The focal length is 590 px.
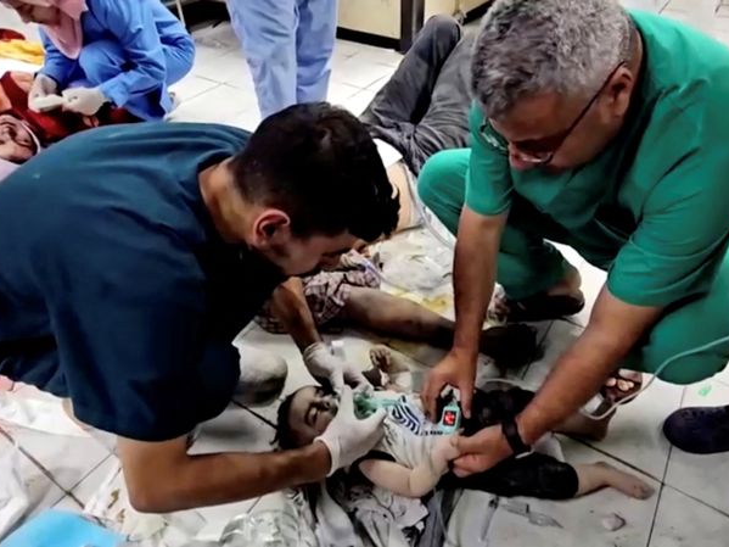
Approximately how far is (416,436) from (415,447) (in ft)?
0.07

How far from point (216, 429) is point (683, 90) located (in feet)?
3.55

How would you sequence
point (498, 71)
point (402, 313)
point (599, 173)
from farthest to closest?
1. point (402, 313)
2. point (599, 173)
3. point (498, 71)

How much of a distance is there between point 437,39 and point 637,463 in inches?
53.0

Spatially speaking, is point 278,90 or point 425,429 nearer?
point 425,429

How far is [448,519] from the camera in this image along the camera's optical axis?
1105 millimetres

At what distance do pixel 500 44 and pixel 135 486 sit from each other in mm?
725

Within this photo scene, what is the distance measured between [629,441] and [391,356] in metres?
0.55

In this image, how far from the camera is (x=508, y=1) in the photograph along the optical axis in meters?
0.73

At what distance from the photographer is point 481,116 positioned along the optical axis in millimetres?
953

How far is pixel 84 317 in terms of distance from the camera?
27.6 inches

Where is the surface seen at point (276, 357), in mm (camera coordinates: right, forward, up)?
(-200, 1357, -193)

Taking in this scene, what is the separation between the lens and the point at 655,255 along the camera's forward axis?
83cm

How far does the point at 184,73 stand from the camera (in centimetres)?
230

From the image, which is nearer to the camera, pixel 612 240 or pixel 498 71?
pixel 498 71

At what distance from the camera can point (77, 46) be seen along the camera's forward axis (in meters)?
1.96

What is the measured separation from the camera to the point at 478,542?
3.52 feet

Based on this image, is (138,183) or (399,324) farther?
(399,324)

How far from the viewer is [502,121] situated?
2.45ft

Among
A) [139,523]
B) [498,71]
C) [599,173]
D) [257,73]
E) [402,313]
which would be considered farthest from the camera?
[257,73]

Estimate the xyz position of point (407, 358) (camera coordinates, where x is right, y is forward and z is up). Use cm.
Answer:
(10, 142, -21)

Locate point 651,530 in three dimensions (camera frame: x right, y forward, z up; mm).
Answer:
(533, 1067, -476)

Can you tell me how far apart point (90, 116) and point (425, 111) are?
3.77ft
